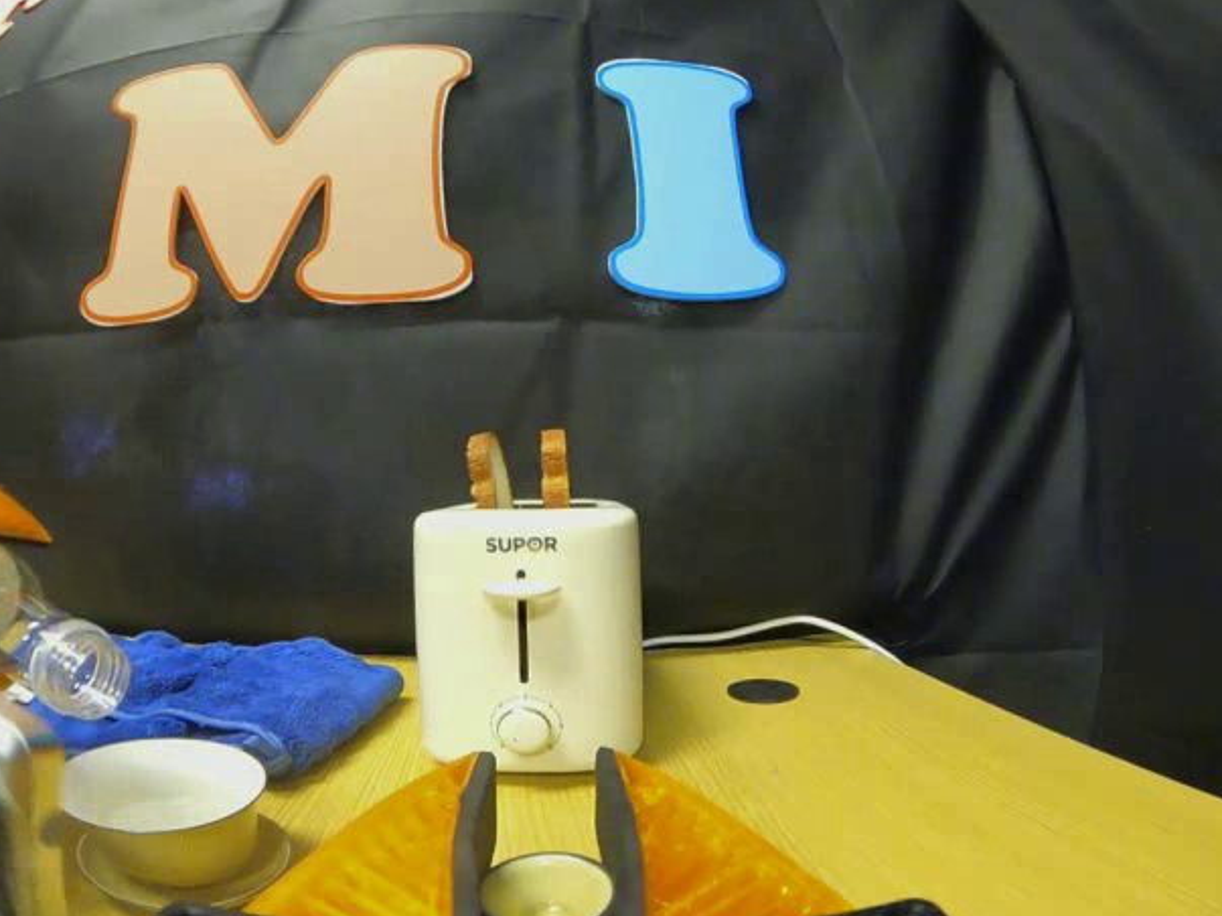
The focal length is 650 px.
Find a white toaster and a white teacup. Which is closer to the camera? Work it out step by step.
White toaster: pixel (527, 570), depth ~ 33.5 cm
White teacup: pixel (159, 793), depth ~ 20.0 cm
Depths: 20.0 < 33.5
Closer: white teacup
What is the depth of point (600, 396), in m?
0.571
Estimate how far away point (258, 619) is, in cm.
57.9
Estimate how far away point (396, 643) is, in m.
0.598
